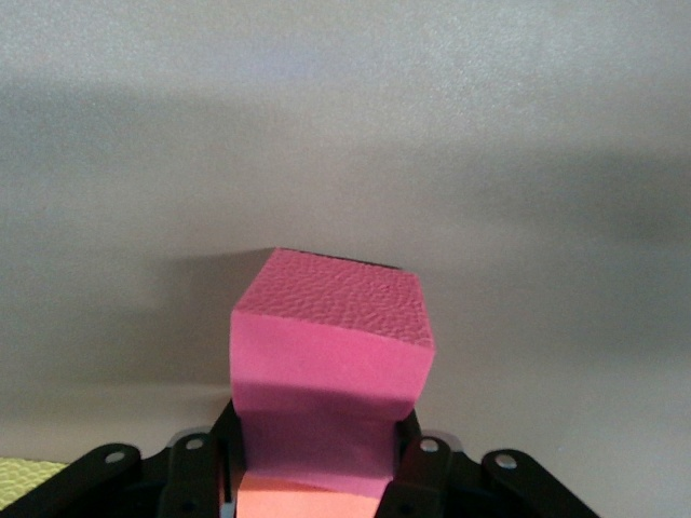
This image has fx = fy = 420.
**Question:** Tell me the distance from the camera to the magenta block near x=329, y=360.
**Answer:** 4.8 inches

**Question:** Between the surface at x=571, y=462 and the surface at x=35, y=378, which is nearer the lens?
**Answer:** the surface at x=35, y=378

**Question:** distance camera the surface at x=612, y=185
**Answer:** 7.0 inches

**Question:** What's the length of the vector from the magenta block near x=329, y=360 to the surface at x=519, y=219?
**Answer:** 4.2 inches

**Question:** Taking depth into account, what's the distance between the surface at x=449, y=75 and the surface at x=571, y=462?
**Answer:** 8.6 inches

